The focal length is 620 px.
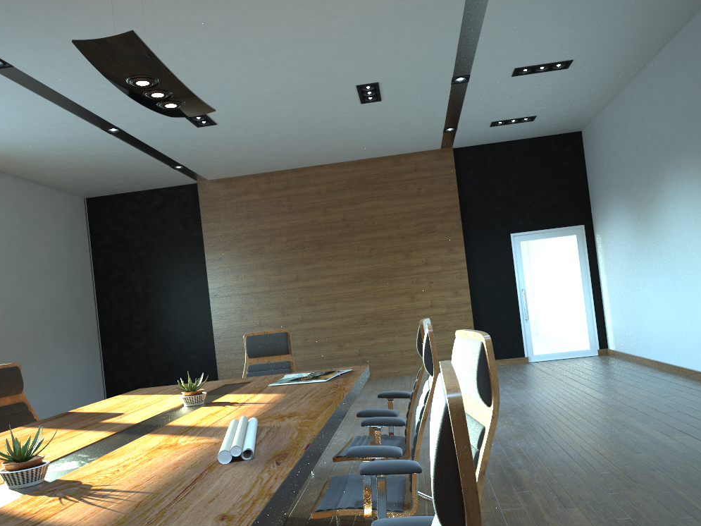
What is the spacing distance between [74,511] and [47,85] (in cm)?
565

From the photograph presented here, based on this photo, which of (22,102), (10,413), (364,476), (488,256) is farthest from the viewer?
(488,256)

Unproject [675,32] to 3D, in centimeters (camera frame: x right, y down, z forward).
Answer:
(340, -241, 664)

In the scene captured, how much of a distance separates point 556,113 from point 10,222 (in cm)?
808

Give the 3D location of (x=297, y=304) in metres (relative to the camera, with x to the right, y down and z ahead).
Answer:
(-0.90, 0.72, 10.63)

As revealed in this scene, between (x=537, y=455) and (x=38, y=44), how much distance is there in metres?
5.20

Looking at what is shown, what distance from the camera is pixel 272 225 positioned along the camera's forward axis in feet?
35.3

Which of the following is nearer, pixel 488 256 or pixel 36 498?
pixel 36 498

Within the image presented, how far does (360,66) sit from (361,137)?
8.86 feet

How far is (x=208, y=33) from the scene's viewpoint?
216 inches

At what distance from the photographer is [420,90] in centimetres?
754

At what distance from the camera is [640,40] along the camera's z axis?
6747 millimetres

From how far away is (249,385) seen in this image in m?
4.13

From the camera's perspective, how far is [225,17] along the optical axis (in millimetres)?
5225

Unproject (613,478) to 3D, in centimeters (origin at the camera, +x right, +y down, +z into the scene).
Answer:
(163, 133, 380)

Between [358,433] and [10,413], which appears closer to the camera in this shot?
[10,413]

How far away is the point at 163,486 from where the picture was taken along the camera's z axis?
1716 mm

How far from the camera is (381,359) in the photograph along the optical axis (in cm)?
1043

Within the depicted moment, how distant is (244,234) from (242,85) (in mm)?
4340

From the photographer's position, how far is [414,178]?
10561mm

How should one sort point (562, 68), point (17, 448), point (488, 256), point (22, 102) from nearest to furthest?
1. point (17, 448)
2. point (22, 102)
3. point (562, 68)
4. point (488, 256)

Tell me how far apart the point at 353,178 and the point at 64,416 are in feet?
25.1

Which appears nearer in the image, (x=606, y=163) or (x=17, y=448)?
(x=17, y=448)
